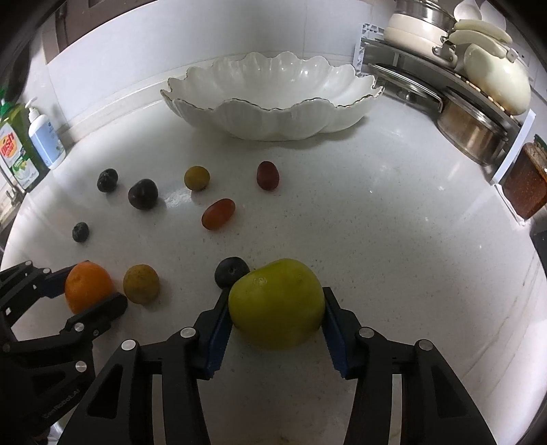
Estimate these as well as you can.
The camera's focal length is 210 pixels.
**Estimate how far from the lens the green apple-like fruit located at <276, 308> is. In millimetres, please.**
84

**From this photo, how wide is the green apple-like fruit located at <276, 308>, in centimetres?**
4.4

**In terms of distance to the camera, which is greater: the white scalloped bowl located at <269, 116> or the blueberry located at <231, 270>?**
white scalloped bowl

